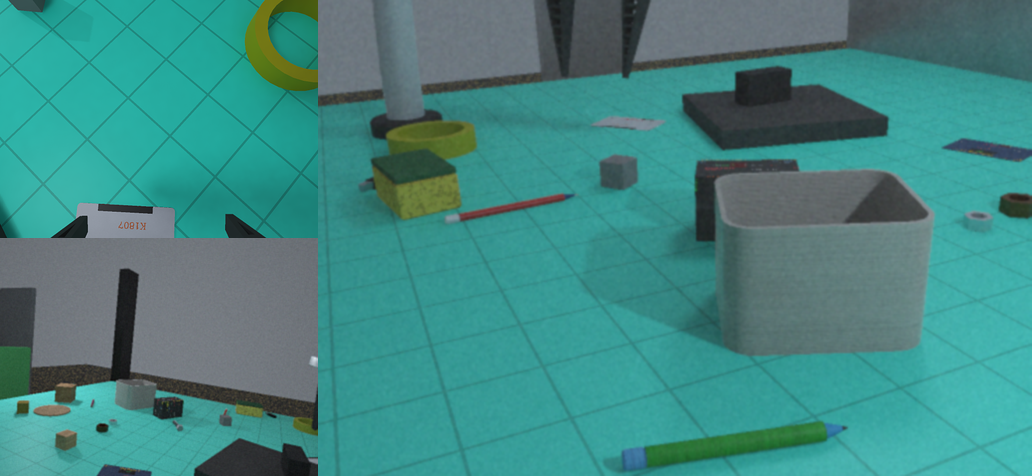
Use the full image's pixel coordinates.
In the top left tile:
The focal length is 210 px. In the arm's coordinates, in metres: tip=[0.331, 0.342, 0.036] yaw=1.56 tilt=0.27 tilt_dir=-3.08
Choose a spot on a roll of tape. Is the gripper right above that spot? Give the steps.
Roll of tape: at (268, 55)
Where the gripper would land: (157, 202)
Offset right in the image ≈ 0.100 m
Offset up in the image ≈ 0.128 m
Image right, in the arm's axes = (cos(yaw), sin(yaw)) = (cos(1.56), sin(1.56)) = (0.011, 1.000)
Image up, in the arm's axes = (-sin(yaw), cos(yaw)) = (-1.000, 0.011)
Move = offset right × image right + offset up × image up = 0.100 × (0.011, 1.000) + 0.128 × (-1.000, 0.011) = (-0.127, 0.101) m
Target = tip + move = (0.331, 0.342) + (-0.127, 0.101) = (0.204, 0.443) m
Distance to move = √((-0.127)² + 0.101²) = 0.162 m
Lined up (within 0.02 m)? 0.162 ≥ 0.02, so no
